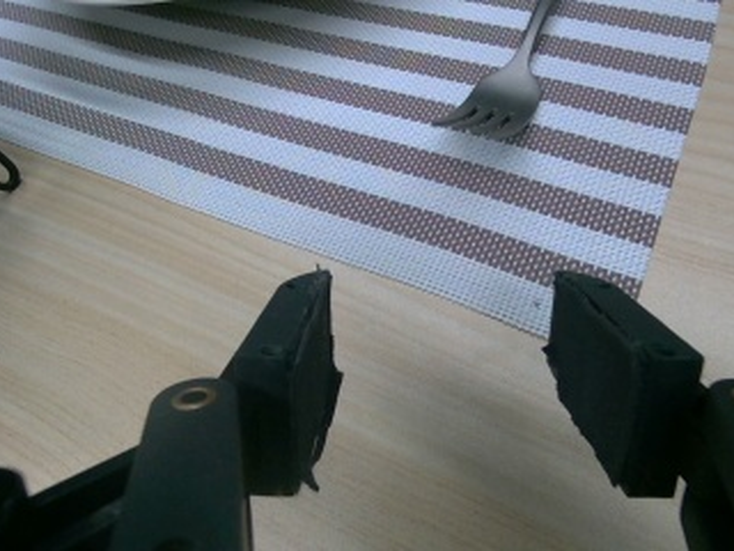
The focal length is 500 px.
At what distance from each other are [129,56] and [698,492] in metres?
0.249

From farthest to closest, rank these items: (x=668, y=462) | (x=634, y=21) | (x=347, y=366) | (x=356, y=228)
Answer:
(x=634, y=21)
(x=356, y=228)
(x=347, y=366)
(x=668, y=462)

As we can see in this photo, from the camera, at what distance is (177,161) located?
7.30 inches

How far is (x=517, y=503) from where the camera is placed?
0.114m

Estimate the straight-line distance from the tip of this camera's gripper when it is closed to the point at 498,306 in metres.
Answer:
0.033

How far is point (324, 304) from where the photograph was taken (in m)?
0.096

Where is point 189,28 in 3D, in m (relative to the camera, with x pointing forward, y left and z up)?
(0.224, 0.078, 0.109)

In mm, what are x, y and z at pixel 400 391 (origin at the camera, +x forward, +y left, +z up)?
(132, -9, -31)

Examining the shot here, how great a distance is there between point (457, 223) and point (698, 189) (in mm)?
73

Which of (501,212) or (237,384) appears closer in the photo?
(237,384)

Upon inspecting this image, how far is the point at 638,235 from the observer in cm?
13.9

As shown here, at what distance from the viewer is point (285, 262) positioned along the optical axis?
0.157 metres

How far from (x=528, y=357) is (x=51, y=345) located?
0.142m

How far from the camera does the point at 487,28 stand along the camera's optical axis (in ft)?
0.626

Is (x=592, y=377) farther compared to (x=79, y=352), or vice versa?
(x=79, y=352)

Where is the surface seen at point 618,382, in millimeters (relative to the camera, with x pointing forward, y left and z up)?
(73, -38, -16)

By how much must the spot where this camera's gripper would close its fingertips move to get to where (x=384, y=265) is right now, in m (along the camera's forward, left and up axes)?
(0.038, 0.011, 0.012)

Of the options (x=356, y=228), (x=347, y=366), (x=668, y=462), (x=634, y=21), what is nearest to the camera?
(x=668, y=462)

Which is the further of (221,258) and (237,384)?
(221,258)

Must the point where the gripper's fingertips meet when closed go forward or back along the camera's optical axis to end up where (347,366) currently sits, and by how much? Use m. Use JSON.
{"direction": "forward", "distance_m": 0.026}

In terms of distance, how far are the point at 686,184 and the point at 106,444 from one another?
0.183 m

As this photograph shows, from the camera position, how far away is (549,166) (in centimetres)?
15.6

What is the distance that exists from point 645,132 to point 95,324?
0.607 ft

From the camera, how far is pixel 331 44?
0.663 ft

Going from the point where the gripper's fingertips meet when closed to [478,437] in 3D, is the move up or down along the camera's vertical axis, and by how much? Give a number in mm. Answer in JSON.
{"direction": "down", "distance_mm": 32}

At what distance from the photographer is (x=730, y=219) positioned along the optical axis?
0.450ft

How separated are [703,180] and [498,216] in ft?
0.206
